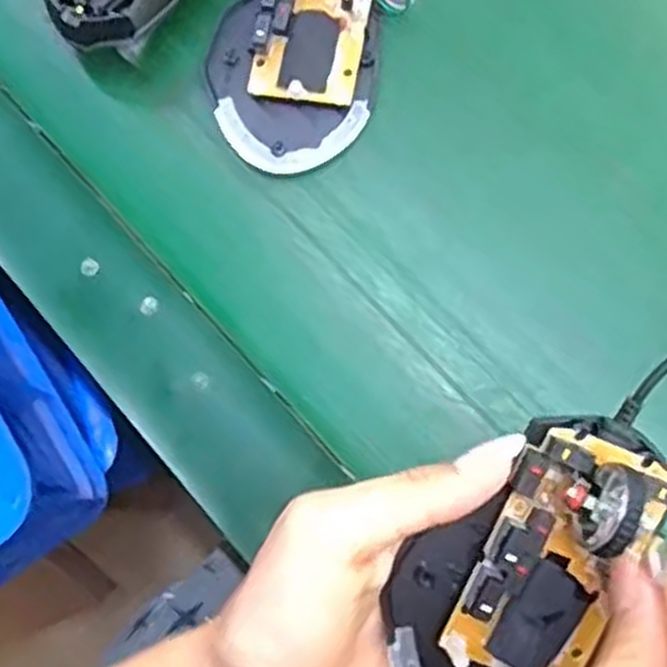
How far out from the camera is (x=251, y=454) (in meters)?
0.333

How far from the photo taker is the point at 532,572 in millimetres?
264

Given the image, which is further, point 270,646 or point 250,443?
point 250,443

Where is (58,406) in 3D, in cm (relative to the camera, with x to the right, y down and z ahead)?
(-17.5, 4.6, 53.6)

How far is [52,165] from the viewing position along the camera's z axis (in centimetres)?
37.1

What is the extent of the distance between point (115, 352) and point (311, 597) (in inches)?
5.80

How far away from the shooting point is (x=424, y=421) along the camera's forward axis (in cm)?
33.0

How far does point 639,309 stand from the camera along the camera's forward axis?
0.325 metres

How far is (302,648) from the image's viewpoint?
0.245m

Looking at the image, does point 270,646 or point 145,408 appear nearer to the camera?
point 270,646

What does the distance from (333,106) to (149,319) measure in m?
0.117

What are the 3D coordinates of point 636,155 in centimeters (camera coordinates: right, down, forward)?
(11.9, -7.0, 34.2)

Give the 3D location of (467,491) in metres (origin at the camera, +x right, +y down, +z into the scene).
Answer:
(0.039, 0.046, 0.255)

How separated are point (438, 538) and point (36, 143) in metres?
0.245

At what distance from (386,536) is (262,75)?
0.661 feet

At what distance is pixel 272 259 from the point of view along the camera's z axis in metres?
0.347

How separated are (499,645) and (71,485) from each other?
32.0 cm

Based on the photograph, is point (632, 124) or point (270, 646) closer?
point (270, 646)

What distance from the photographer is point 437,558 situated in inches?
10.72

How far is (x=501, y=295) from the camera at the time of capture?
33.6 cm

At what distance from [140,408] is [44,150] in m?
0.128
